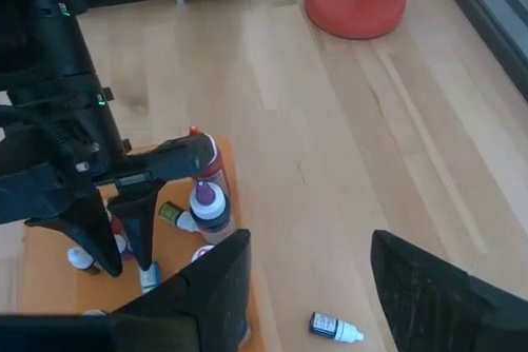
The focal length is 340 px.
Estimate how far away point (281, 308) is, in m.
0.33
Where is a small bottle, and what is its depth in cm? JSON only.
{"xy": [329, 327], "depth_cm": 30.5}
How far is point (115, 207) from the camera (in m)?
0.25
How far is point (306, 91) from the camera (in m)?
0.44
